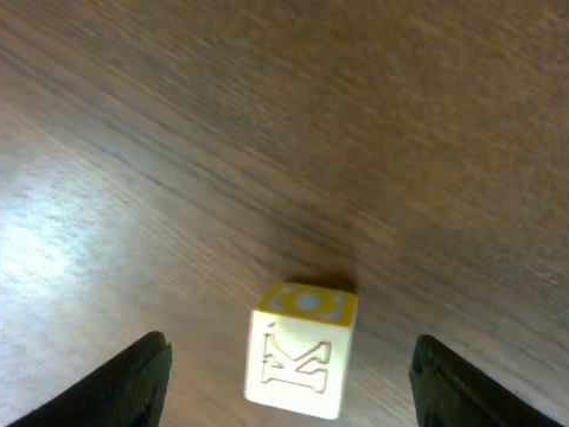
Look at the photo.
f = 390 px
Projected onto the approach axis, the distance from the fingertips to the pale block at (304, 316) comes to 2.0 centimeters.
